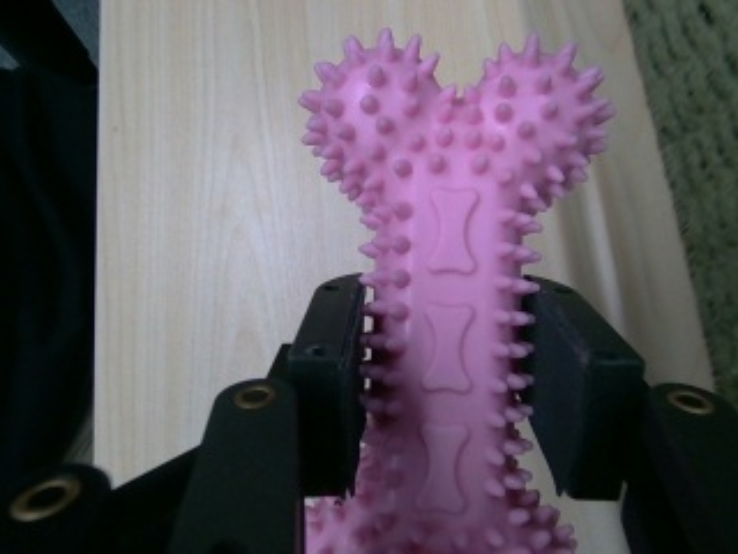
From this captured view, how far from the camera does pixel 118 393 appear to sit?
21.6cm

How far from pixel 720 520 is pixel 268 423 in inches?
1.88

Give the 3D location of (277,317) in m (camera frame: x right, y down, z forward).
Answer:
(-0.037, 0.017, 0.209)

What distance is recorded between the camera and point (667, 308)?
0.180 meters

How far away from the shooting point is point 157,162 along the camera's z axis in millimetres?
234

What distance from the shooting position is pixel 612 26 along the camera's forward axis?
0.677 ft

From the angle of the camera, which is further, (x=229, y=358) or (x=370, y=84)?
(x=229, y=358)

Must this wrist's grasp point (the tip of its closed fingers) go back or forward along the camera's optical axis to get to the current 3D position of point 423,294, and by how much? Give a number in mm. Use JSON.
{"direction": "back", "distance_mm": 39}

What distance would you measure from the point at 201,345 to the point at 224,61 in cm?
13.3

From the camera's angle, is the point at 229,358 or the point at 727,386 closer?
the point at 727,386

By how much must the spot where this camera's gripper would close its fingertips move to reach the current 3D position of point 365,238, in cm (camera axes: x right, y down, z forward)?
(-1.5, -2.2, 9.6)

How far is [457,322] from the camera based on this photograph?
0.072 m

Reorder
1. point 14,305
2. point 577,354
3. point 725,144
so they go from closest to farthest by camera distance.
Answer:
point 577,354 → point 725,144 → point 14,305

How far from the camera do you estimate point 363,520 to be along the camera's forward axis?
0.243 ft

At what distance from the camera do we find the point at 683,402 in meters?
0.064

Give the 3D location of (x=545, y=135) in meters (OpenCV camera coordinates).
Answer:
(0.026, -0.021, 0.073)

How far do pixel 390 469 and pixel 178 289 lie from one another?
0.171 m

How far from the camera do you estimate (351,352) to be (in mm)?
73

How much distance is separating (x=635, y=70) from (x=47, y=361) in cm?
33.0

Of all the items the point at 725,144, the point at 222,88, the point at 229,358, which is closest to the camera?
the point at 725,144

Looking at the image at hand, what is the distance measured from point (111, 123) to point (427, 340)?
0.755ft

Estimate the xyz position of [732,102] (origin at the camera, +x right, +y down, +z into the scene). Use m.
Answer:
(0.110, -0.053, 0.145)

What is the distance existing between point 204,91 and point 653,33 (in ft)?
0.634

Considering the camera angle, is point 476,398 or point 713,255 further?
point 713,255

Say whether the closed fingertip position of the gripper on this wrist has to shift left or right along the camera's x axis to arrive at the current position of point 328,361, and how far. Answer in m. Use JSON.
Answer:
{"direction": "left", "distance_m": 0.019}

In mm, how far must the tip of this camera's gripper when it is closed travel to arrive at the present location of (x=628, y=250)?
115

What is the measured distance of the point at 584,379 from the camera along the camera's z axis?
0.066 metres
